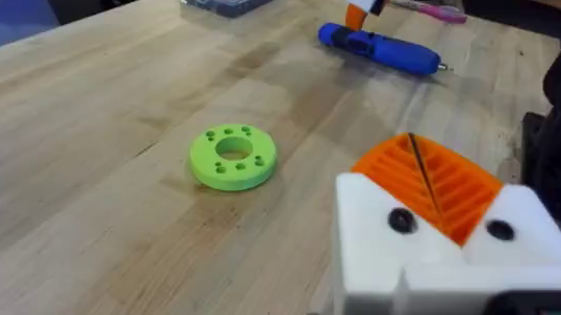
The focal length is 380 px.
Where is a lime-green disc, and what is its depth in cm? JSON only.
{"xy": [233, 150], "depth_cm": 41.4}
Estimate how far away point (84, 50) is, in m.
0.55
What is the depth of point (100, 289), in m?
0.28
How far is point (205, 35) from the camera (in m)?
0.63
